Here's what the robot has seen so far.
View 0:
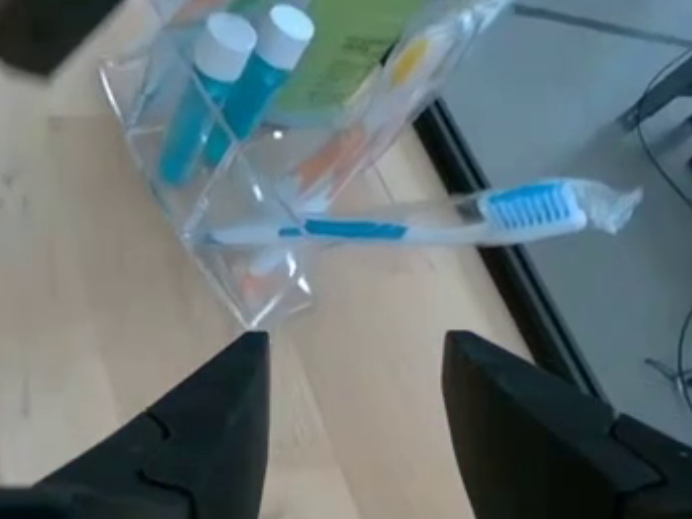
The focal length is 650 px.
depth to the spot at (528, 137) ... 219 cm
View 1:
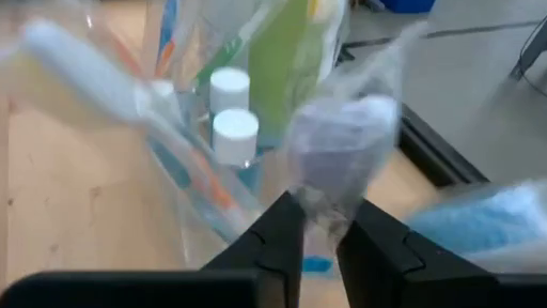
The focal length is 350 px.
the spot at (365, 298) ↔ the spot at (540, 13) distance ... 411 cm
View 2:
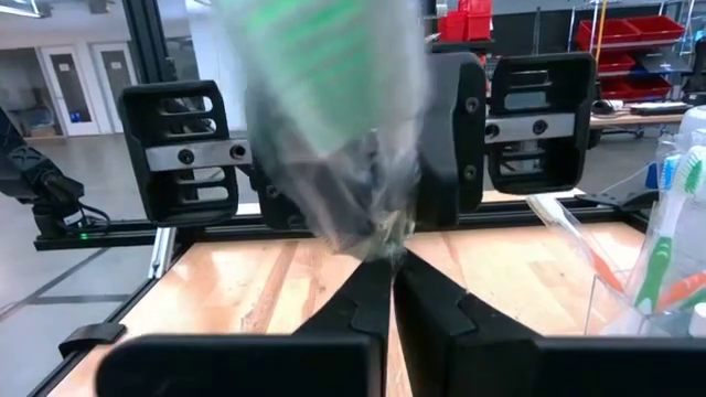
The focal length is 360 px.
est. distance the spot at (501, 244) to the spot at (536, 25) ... 452 cm
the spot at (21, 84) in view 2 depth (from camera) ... 401 cm
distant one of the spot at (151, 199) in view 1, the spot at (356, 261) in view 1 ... The spot at (151, 199) in view 1
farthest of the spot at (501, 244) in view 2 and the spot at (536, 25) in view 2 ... The spot at (536, 25) in view 2
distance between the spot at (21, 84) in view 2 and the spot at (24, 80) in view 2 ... 5 cm
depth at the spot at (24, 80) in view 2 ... 401 cm
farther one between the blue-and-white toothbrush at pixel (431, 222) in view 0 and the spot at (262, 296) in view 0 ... The spot at (262, 296) in view 0
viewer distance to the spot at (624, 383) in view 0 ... 179 cm
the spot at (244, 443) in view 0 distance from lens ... 8 cm
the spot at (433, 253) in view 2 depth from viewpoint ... 53 cm
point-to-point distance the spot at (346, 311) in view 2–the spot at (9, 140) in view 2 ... 74 cm
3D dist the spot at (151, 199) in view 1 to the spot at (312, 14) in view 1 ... 17 cm
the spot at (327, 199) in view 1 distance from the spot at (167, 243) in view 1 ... 17 cm
